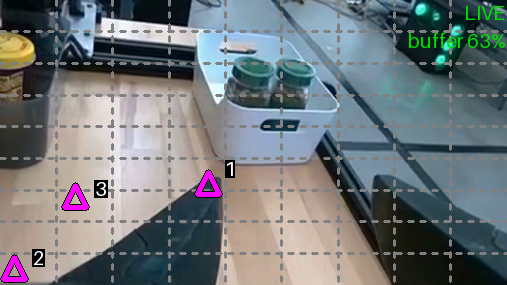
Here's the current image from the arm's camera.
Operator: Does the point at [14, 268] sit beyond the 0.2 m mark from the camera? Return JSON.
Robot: {"answer": true}
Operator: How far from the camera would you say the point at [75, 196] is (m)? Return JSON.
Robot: {"answer_m": 0.400}
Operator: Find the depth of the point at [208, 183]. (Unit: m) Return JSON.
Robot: {"answer_m": 0.103}
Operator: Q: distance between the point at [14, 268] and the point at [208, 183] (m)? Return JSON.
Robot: {"answer_m": 0.296}
